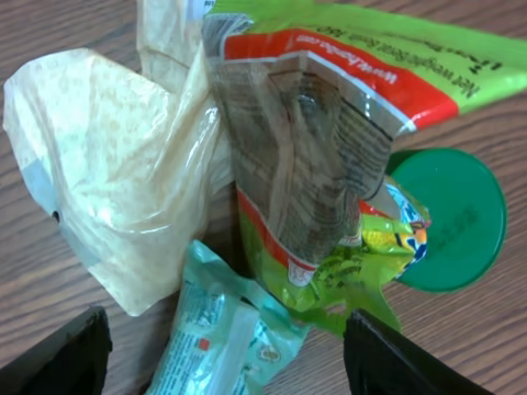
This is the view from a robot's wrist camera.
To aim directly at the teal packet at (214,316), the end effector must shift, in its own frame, down.
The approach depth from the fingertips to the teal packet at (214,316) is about 0.052 m.
